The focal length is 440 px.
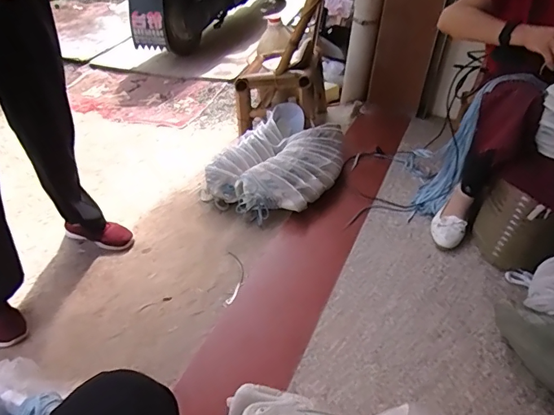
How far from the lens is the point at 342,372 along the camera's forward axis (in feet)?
3.167

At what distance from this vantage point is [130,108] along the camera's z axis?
2.120 meters

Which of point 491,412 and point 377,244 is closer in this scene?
point 491,412

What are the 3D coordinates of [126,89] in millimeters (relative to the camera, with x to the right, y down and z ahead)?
(-778, -610, 2290)

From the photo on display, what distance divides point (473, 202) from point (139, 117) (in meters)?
1.495

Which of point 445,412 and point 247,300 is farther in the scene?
point 247,300

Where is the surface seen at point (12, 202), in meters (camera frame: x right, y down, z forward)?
(-0.953, -0.019, 1.597)

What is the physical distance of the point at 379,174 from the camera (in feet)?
4.941

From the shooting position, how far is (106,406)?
481 millimetres

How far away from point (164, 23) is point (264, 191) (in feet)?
4.847

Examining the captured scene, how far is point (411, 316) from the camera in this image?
3.568ft

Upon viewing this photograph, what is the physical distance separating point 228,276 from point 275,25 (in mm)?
1159

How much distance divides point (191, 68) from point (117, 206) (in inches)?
54.57

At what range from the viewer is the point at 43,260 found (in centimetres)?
134.3

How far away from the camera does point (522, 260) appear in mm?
1159

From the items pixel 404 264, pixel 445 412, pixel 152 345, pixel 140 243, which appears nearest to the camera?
pixel 445 412

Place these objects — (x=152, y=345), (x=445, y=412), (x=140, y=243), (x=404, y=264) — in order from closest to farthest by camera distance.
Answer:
(x=445, y=412), (x=152, y=345), (x=404, y=264), (x=140, y=243)

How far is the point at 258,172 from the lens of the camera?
4.411 feet

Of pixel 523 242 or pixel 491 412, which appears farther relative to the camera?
pixel 523 242

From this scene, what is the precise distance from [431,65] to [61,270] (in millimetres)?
1441

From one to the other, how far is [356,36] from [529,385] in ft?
4.507

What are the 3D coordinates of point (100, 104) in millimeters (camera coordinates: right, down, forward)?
(-859, -502, 2164)

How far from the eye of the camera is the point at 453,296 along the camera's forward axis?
113.0 centimetres
